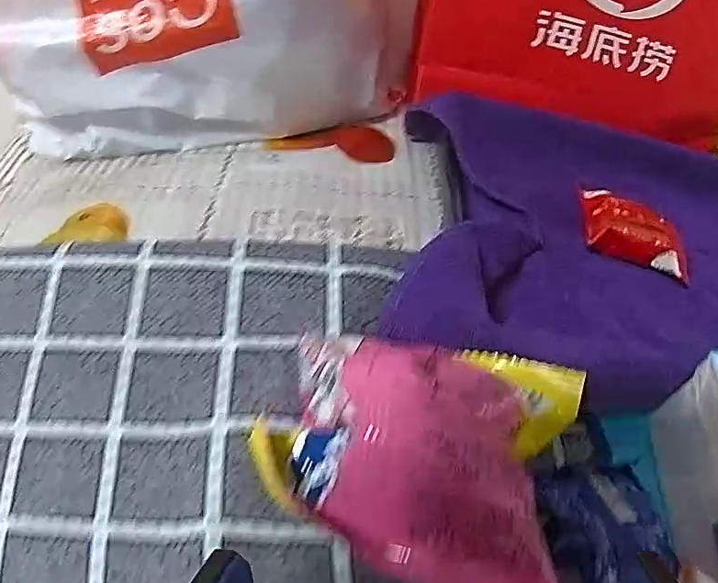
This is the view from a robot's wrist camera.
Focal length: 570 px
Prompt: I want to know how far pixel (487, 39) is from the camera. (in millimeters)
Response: Approximately 324 millimeters.

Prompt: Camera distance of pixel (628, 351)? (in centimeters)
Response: It's 19.2 centimeters away.

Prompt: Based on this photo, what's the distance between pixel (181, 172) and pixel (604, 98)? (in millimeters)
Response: Close to 270 millimeters.

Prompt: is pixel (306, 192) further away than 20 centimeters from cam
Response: Yes.

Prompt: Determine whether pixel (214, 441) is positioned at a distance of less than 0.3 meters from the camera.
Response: Yes.

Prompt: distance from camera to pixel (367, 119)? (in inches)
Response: Close to 14.9 inches.

